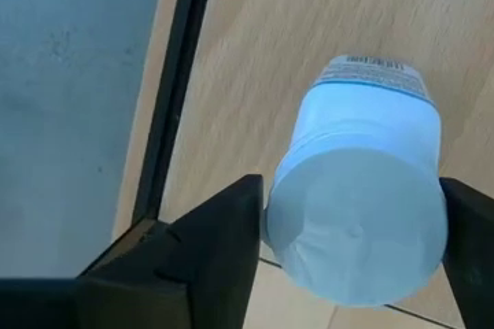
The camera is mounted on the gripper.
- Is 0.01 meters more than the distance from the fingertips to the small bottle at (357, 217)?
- no
